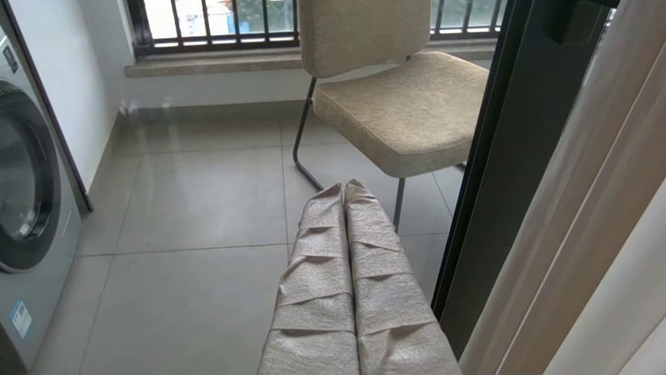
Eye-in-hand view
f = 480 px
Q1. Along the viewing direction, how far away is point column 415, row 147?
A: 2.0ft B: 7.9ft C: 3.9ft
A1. C

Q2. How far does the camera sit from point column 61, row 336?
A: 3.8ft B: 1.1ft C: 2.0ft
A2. A

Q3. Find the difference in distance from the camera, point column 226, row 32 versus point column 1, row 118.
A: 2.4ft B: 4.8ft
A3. A

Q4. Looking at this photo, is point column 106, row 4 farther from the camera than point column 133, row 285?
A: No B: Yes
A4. B

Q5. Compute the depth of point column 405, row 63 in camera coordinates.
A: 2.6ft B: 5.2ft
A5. B

